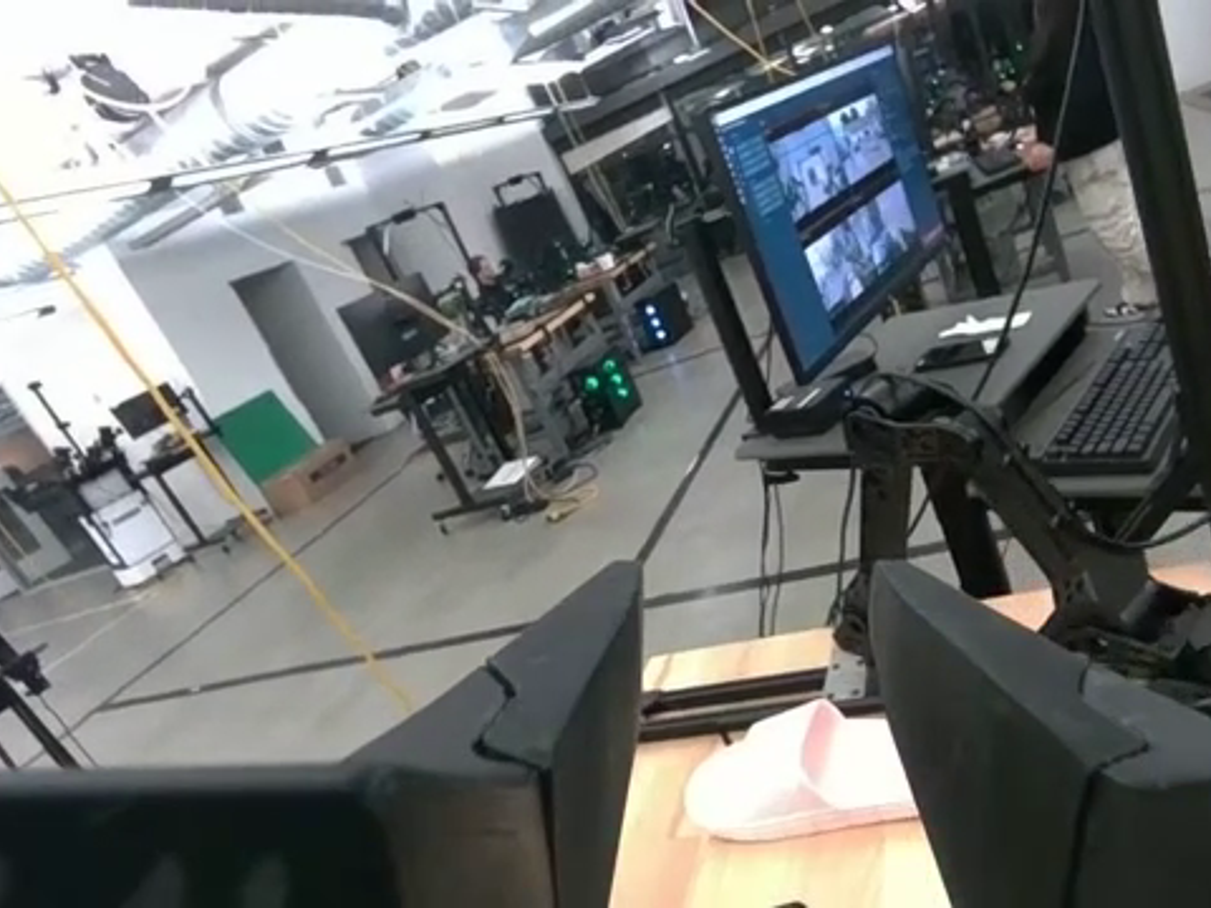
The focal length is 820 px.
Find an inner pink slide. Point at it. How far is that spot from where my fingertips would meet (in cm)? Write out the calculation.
Where the fingertips would meet: at (766, 604), depth: about 11.0 cm
Inner pink slide: at (811, 780), depth: about 61.8 cm
Ahead = object depth - fingertip depth = 61.8 - 11.0 = 50.8 cm
Right of the fingertips: about 8.2 cm
Down from the fingertips: about 22.3 cm
Total distance = sqrt(ahead^2 + right^2 + down^2) = sqrt(50.8^2 + 8.2^2 + 22.3^2) = 56.1 cm
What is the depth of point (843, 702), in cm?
94.3
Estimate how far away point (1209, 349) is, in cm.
66.5
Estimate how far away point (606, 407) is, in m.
5.253
